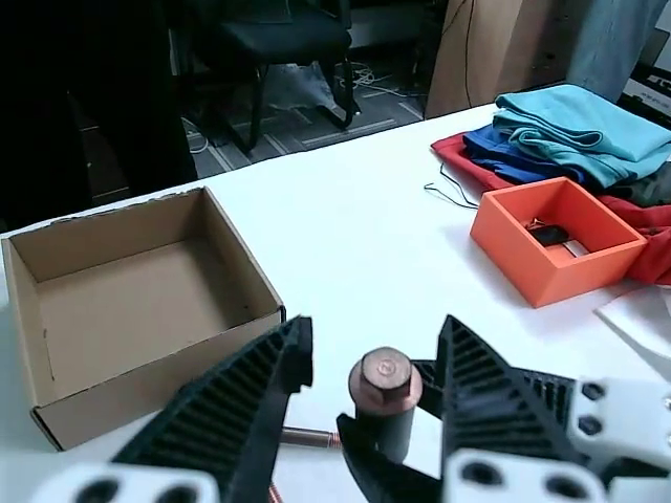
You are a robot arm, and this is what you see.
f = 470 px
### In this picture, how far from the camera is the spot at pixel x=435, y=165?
about 54.3 cm

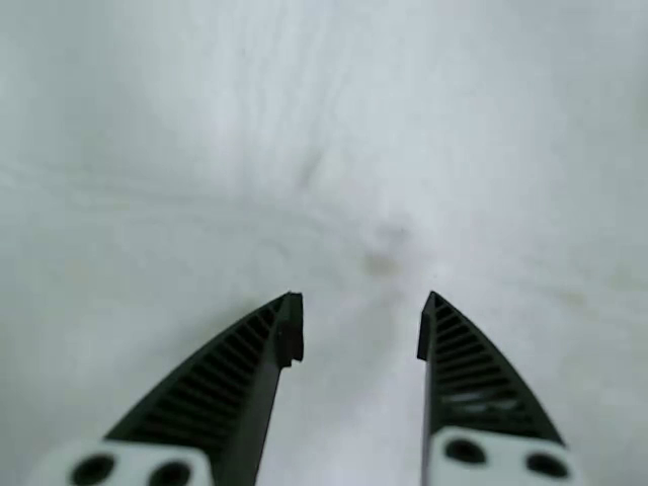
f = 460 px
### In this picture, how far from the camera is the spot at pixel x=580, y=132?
about 13.2 cm

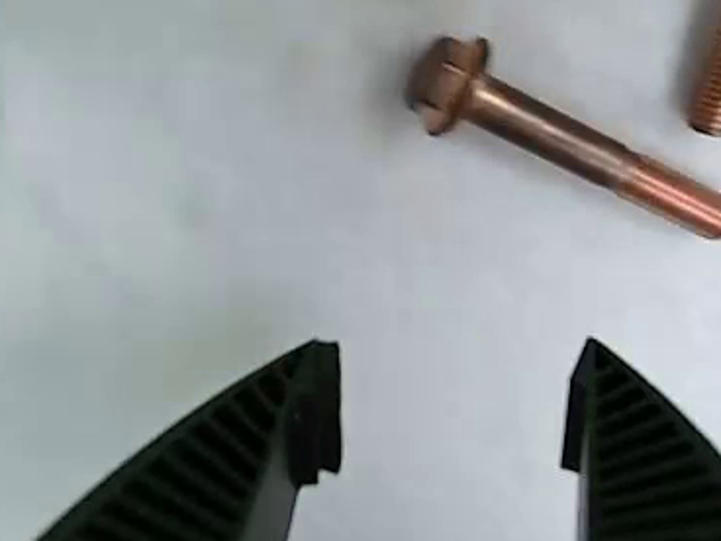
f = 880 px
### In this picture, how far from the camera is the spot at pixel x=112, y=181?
about 18.4 cm

